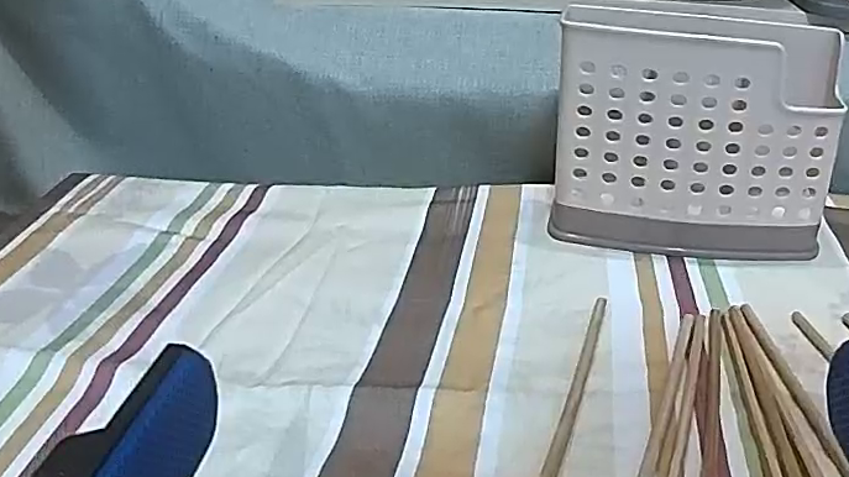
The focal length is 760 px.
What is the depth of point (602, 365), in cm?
38.2
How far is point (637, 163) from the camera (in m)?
0.48
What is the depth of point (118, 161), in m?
0.69
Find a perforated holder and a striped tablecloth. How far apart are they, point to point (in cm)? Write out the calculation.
Perforated holder: at (695, 124), depth ≈ 46.3 cm
Striped tablecloth: at (287, 295), depth ≈ 42.5 cm
Gap in the image plane ≈ 26.6 cm
Depth gap = 46.3 − 42.5 = 3.8 cm
Distance = √(gap in the image plane² + depth gap²) = √(26.6² + 3.8²) = 26.9 cm
